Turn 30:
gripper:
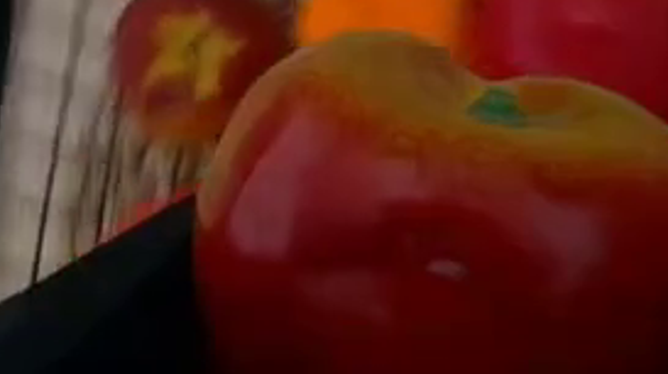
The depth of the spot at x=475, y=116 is 3.5 inches.
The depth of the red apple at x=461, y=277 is 3.1 inches.
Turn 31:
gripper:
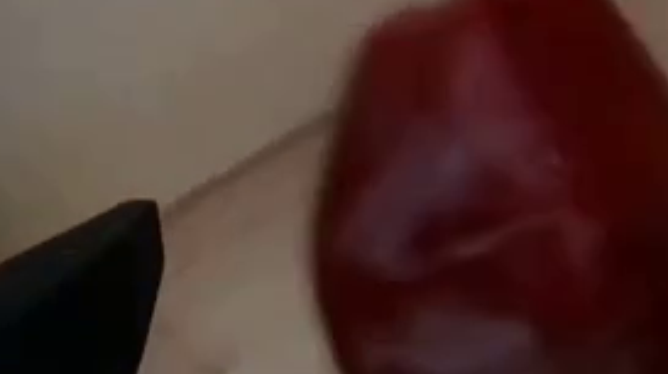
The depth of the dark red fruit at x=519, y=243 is 4.5 inches.
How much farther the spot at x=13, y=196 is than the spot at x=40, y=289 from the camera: 5.5 inches.
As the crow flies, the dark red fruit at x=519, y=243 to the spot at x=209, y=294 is 4.6 inches.
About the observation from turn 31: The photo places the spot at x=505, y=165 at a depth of 4.5 inches.
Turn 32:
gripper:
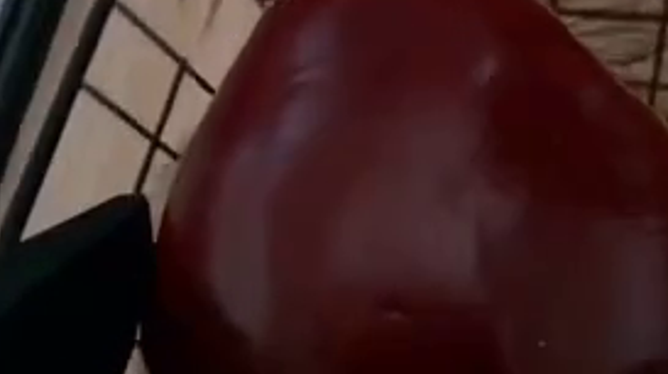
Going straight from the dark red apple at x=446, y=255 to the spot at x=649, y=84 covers 9.2 inches.
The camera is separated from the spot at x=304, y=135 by 3.4 inches.
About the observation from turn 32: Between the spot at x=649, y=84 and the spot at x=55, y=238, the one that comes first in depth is the spot at x=55, y=238.
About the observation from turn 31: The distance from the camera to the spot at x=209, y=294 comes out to 8.3 inches.
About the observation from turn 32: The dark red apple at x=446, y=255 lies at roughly 3.1 inches from the camera.
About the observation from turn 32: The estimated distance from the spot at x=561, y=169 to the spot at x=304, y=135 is 1.1 inches.
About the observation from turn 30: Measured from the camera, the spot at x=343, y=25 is 11.1 inches away.
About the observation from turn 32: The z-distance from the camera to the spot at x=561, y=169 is 3.3 inches.
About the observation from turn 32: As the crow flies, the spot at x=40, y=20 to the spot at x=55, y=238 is 12.6 inches.
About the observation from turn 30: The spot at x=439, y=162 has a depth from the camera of 3.2 inches.
